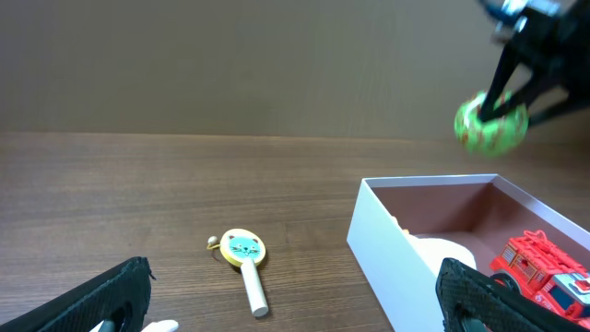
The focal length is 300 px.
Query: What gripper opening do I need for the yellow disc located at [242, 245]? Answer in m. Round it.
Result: 0.05 metres
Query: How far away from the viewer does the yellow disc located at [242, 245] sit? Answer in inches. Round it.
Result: 13 inches
